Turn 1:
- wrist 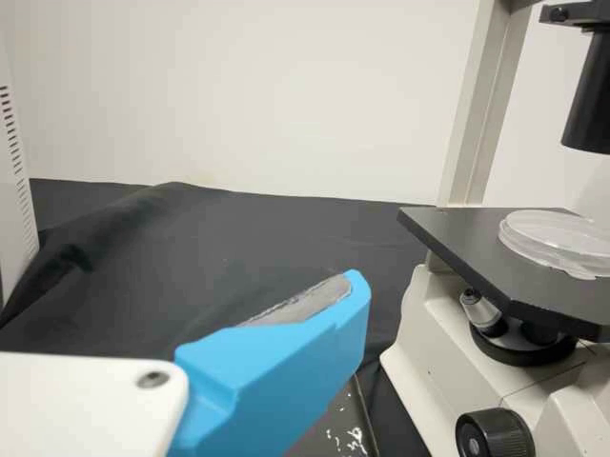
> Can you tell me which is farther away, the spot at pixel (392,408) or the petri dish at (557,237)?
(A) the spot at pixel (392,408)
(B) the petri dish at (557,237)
(A)
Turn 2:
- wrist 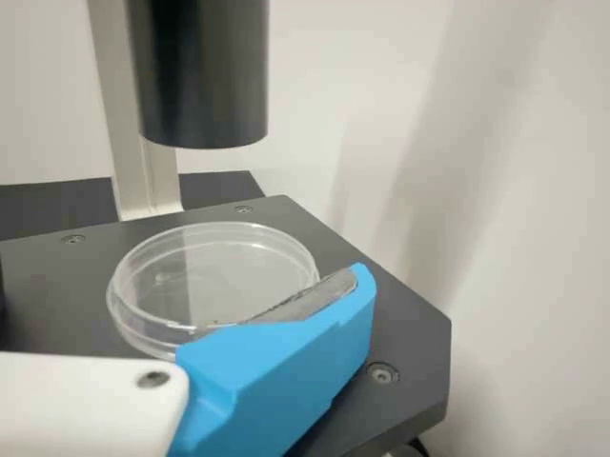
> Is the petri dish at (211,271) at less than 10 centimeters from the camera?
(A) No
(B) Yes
(A)
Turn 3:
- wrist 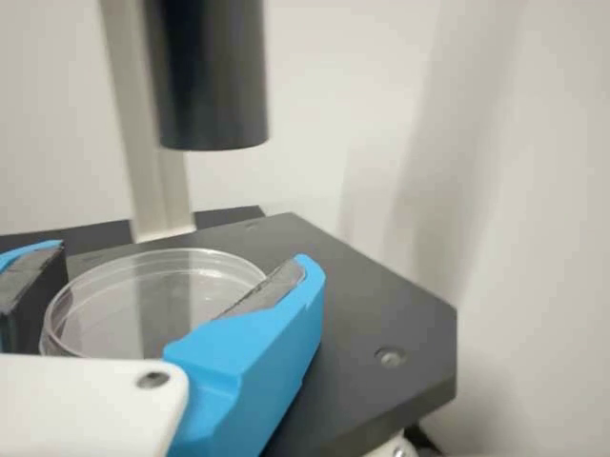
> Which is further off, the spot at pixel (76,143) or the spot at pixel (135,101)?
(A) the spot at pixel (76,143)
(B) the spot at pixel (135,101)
(A)
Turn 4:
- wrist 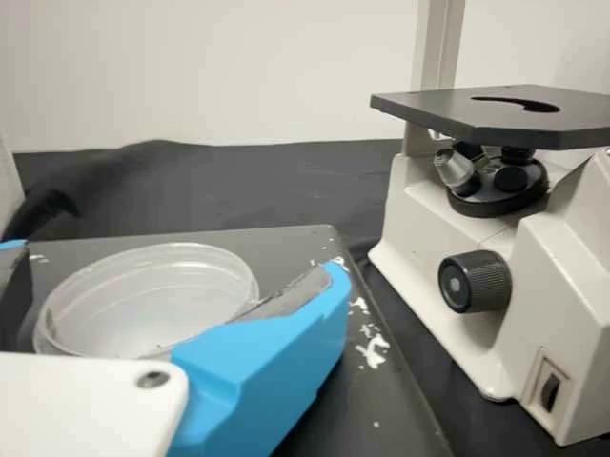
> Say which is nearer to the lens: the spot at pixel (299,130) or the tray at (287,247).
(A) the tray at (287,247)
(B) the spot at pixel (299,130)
(A)
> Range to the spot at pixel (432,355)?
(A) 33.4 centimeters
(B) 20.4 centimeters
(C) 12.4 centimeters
(A)
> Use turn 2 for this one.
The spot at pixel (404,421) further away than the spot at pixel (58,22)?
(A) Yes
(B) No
(B)
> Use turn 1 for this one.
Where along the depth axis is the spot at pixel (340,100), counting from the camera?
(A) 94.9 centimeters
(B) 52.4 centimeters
(A)
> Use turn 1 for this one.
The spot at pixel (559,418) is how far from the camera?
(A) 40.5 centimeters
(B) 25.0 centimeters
(B)
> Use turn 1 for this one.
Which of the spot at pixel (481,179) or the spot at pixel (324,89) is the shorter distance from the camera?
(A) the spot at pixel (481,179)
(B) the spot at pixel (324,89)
(A)
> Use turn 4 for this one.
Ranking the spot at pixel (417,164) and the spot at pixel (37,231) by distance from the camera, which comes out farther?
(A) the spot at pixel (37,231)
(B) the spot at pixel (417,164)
(A)
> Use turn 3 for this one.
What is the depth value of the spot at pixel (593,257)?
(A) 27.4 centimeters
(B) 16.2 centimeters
(A)
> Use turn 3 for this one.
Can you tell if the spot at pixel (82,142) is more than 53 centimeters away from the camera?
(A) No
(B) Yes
(B)
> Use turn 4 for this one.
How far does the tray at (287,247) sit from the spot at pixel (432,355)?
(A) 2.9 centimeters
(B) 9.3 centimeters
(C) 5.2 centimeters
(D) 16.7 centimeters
(D)
